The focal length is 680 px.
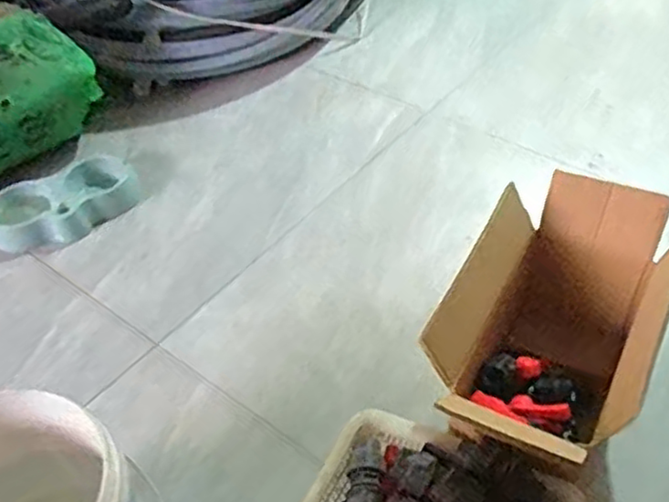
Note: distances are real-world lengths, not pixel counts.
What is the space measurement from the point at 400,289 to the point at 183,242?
0.418m

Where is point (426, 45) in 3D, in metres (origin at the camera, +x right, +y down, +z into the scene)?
(0.239, -0.530, 1.803)

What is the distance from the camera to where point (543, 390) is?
3.083 ft

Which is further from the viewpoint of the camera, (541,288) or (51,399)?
(541,288)

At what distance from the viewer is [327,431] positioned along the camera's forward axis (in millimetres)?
1019

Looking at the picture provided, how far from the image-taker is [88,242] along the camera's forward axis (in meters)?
1.314

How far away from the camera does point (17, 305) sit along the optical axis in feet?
3.956

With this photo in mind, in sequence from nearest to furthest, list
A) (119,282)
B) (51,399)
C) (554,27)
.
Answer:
1. (51,399)
2. (119,282)
3. (554,27)

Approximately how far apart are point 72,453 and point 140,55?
1.049 m

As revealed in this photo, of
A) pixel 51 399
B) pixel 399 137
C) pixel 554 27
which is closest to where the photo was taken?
pixel 51 399

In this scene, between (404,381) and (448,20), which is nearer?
(404,381)

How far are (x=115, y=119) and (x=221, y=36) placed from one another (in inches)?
12.61

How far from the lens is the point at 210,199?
137.5 cm

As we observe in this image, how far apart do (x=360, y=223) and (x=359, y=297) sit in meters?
0.186

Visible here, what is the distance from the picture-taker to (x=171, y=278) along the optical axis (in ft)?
4.039

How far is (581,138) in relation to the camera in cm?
147.3

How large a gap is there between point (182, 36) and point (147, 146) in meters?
0.337

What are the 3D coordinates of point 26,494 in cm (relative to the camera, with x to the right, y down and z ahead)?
(-39.4, 31.1, 86.6)

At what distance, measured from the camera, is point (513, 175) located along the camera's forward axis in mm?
1408

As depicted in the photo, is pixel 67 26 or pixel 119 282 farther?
pixel 67 26

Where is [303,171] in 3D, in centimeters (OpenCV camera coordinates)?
(-6.5, -16.6, 144.9)

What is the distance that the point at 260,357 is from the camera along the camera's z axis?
3.684 feet

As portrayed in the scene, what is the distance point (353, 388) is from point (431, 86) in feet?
2.872
